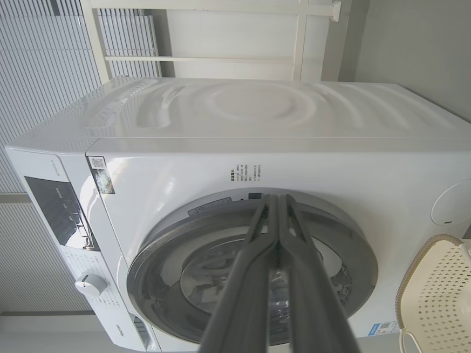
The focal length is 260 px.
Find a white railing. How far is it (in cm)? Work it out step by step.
Pixel: (92, 2)
Endpoints: (86, 24), (305, 24)
Size in the image = 305 - 86 = 219 px
Real size ~ 87.7 cm
Depth = focal length * real size / size in the image = 260 * 87.7 / 219 = 104.1 cm
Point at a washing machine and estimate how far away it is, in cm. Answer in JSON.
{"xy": [150, 167], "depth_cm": 39.5}
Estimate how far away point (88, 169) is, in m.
0.398
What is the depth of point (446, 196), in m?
0.467
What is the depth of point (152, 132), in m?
0.455
